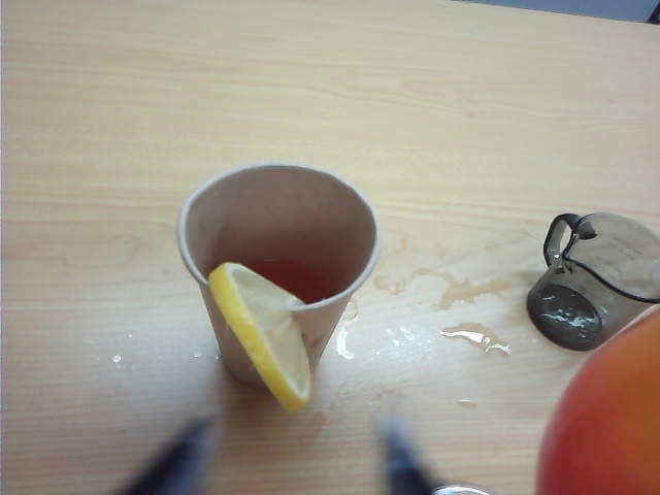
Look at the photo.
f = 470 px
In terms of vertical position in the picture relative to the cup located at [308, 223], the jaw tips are further down.
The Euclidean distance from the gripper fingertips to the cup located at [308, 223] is 0.134 metres.
